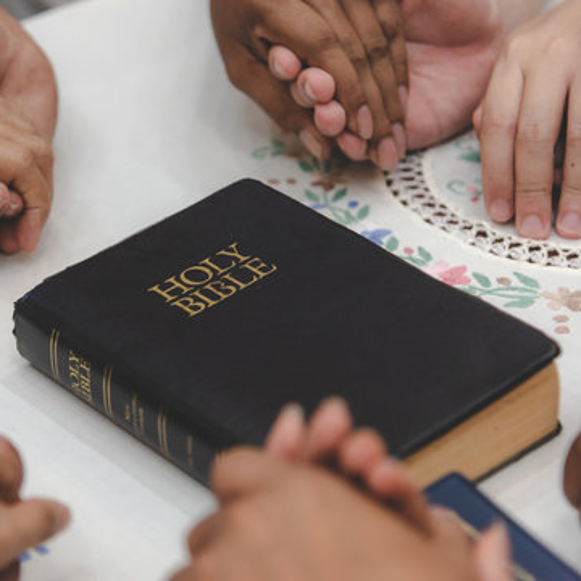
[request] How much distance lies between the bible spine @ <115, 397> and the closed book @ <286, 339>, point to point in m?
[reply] 0.064
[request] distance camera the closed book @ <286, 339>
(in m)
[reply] 0.548
